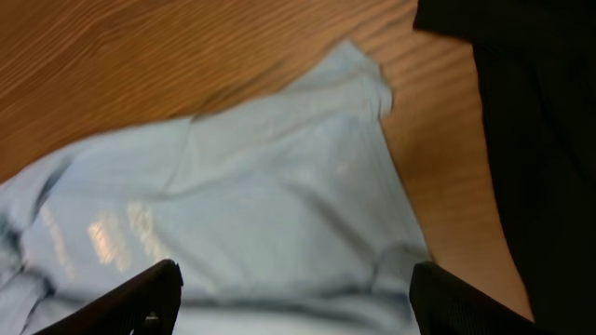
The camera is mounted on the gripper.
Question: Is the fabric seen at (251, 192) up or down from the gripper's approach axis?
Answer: down

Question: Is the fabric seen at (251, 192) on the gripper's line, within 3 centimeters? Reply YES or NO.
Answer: NO

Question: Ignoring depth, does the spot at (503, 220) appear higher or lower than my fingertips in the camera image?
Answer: higher

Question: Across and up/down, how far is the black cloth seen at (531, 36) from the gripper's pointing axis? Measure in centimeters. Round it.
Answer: right: 14 centimeters, up: 7 centimeters

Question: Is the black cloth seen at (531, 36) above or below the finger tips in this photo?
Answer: above

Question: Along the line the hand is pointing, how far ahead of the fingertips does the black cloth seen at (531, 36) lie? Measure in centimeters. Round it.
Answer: around 12 centimeters

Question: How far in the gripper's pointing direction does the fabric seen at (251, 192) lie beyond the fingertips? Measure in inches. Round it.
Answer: around 6 inches

